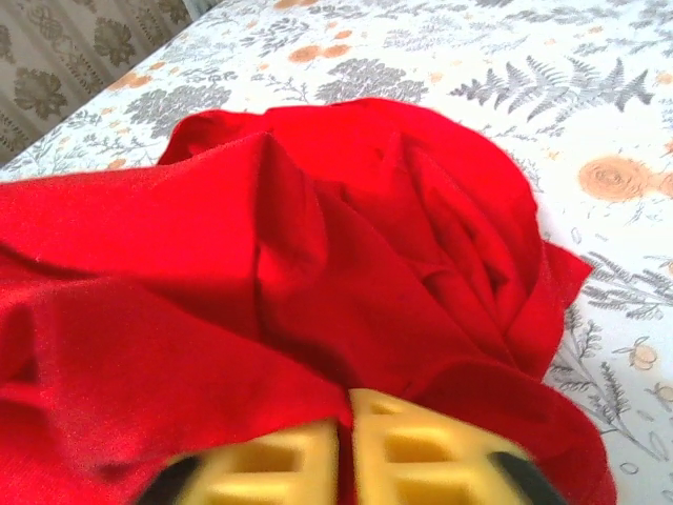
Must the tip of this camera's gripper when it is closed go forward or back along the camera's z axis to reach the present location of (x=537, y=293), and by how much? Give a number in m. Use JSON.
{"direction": "forward", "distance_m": 0.103}

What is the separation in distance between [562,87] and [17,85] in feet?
2.205

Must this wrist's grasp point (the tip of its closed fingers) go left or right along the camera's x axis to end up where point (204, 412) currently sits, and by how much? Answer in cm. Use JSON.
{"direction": "left", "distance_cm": 2.3}

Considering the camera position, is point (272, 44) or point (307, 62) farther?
point (272, 44)

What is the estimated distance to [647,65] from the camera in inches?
13.21

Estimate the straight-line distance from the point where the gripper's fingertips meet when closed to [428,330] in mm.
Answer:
54

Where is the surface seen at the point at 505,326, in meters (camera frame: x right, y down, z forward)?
(0.079, 0.035, 0.194)

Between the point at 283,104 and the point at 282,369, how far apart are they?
1.316 feet

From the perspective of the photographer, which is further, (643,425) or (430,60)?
(430,60)

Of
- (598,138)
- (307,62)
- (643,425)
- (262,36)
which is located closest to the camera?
(643,425)

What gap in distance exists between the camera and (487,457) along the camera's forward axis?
0.062 metres

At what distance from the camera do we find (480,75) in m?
0.383

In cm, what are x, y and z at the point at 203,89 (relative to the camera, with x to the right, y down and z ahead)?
(-16.6, -19.8, 49.8)

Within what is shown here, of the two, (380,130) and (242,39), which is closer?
(380,130)

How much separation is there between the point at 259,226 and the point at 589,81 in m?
0.359

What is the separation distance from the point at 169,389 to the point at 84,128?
1.862ft

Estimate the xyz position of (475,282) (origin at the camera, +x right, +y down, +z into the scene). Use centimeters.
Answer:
(6.8, 1.5, 20.4)

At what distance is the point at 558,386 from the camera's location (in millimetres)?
205

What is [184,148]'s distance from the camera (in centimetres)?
38.3

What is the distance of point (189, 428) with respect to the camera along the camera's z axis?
0.064 m

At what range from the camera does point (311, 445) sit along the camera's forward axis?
6.7cm

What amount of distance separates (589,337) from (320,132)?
0.246m

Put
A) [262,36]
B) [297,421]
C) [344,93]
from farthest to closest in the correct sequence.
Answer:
1. [262,36]
2. [344,93]
3. [297,421]

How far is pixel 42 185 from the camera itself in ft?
0.333

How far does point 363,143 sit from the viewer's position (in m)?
0.320

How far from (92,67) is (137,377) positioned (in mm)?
731

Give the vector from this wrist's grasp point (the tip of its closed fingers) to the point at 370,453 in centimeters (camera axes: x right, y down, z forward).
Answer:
(0.4, -0.4, -2.9)
